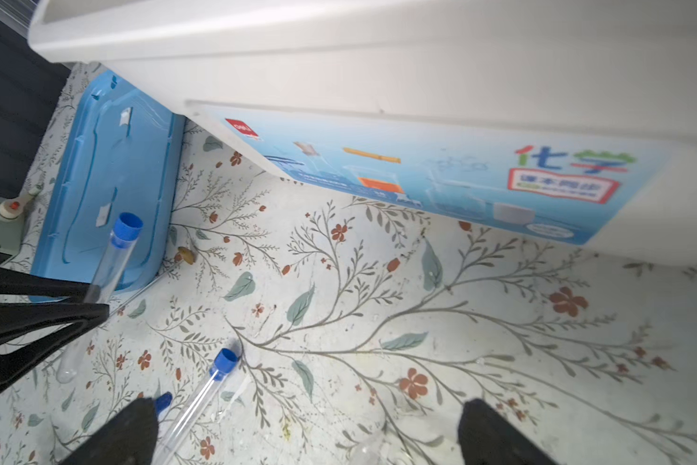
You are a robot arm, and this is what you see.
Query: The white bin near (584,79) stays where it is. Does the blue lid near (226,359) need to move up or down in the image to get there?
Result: up
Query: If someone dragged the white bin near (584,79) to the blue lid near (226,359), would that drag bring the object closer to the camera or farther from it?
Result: farther
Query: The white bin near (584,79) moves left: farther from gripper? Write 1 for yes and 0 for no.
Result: 0
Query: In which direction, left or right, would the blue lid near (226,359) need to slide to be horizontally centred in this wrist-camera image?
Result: right
